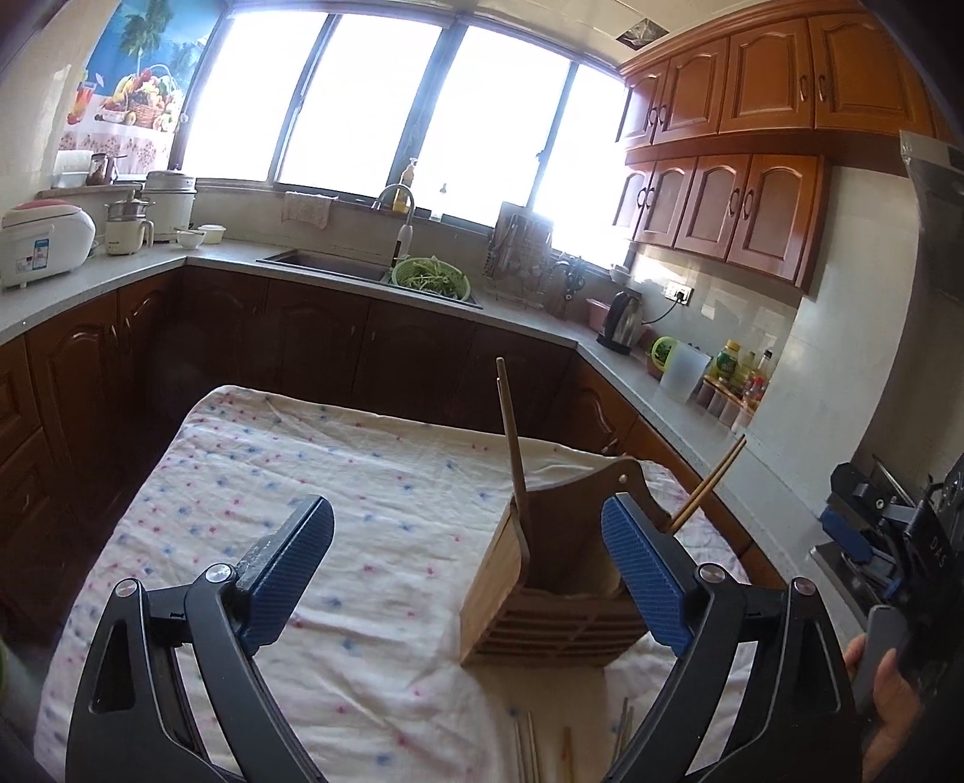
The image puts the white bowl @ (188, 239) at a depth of 102.3 centimetres.
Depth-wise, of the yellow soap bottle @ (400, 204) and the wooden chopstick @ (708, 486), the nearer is the wooden chopstick.
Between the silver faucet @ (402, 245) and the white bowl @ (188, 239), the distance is 88.7 centimetres.
